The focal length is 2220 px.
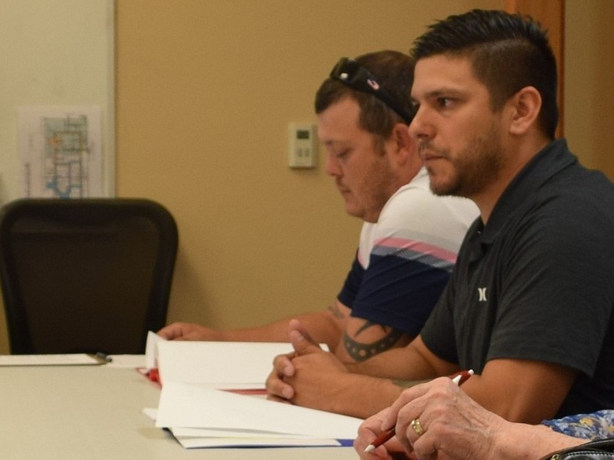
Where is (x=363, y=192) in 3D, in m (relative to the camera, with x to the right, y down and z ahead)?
(0.13, -0.09, 5.13)

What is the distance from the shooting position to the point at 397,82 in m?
5.04

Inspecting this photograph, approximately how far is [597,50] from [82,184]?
178 centimetres

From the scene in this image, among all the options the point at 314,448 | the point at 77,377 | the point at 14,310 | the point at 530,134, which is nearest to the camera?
the point at 314,448

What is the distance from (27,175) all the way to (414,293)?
2756 millimetres

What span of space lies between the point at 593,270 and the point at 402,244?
1.22 metres

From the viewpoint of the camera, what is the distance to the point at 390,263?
442 centimetres

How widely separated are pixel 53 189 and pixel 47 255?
1.18ft

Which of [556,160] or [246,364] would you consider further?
[246,364]

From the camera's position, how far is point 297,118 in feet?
24.0

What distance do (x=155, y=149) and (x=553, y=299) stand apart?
4.08m

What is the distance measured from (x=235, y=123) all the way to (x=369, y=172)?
220cm

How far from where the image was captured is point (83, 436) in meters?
3.29

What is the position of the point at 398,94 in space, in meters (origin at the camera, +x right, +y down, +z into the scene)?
(0.21, -0.31, 5.04)

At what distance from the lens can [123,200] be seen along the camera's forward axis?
22.5 ft

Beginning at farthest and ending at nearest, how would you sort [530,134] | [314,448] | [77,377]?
[77,377], [530,134], [314,448]

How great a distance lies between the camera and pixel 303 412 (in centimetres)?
353

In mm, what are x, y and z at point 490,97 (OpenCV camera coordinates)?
(313, -227, 3777)

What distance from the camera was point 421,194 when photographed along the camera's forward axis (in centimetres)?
448

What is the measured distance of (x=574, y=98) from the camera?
739 cm

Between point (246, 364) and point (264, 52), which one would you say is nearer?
point (246, 364)

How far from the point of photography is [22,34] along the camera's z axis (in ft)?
22.8

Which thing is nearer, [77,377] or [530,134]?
[530,134]
